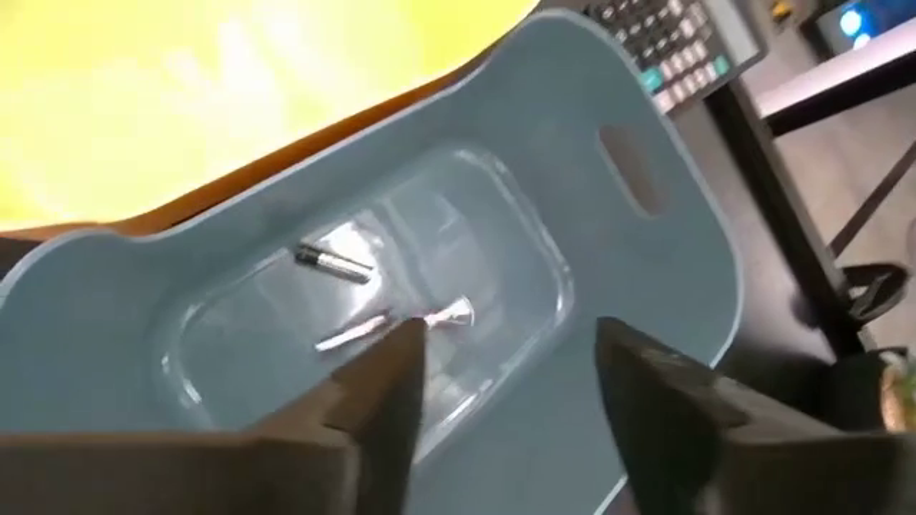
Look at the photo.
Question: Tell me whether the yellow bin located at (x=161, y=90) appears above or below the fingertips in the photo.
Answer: above

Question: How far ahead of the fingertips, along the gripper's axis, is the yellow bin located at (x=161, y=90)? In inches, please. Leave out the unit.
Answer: 6.4

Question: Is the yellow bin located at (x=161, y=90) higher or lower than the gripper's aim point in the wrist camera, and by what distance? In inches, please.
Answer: up by 2.1

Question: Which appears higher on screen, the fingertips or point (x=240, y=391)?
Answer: the fingertips

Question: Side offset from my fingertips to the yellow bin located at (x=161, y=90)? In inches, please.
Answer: left by 6.7

